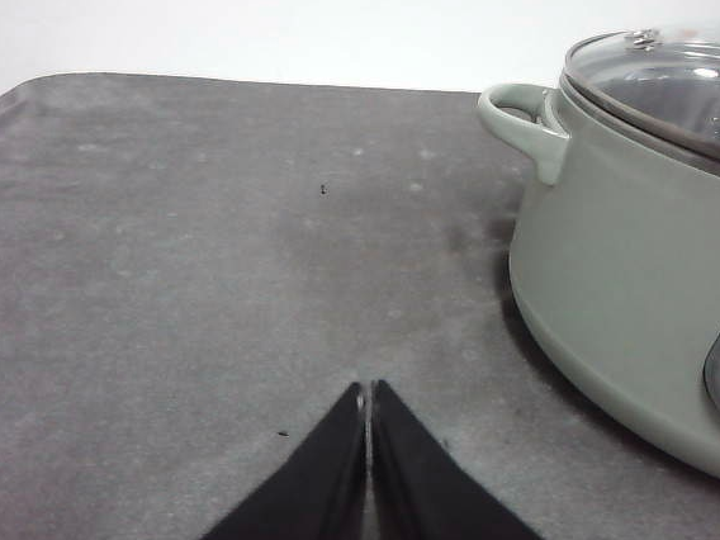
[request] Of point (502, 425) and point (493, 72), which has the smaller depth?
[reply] Point (502, 425).
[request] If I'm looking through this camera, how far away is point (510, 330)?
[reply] 0.332 metres.
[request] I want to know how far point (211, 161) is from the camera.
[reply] 0.510 metres.
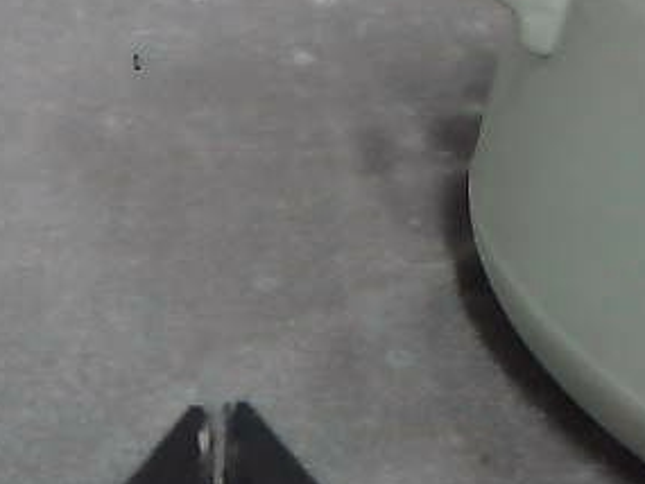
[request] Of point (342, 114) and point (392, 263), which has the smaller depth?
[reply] Point (392, 263).
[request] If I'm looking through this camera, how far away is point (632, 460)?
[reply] 0.295 metres.
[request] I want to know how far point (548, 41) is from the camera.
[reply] 0.264 metres.
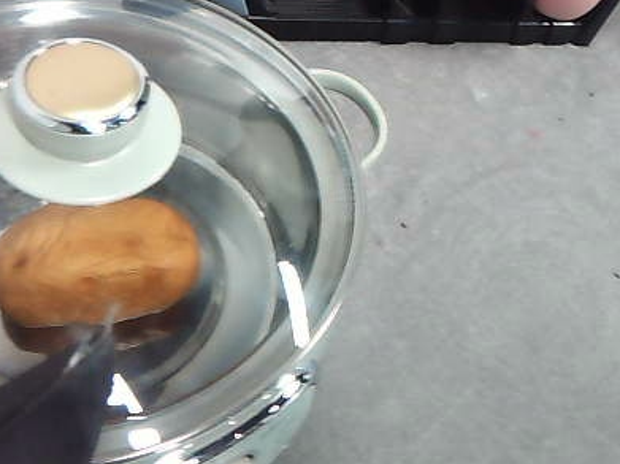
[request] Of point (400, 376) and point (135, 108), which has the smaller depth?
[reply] Point (135, 108).
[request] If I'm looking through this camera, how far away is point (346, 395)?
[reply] 0.437 metres.
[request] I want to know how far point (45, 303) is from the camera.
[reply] 0.345 metres.
